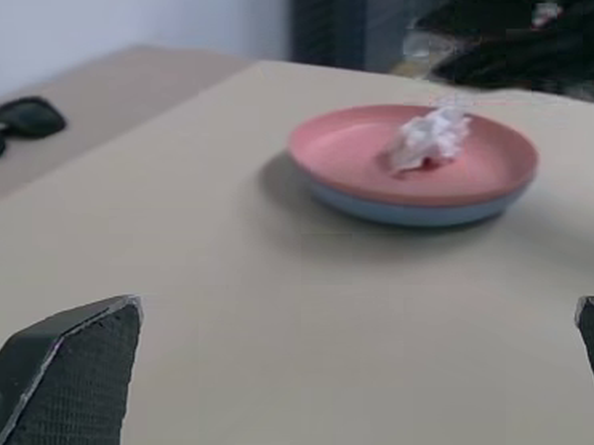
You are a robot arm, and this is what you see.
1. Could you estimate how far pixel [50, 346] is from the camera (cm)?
7.2 centimetres
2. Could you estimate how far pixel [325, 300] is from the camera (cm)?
35.7 centimetres
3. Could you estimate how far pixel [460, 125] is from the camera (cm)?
51.4 centimetres
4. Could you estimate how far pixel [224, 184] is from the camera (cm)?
49.4 centimetres
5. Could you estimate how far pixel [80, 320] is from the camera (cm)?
8.1 centimetres
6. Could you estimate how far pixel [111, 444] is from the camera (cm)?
8.6 centimetres
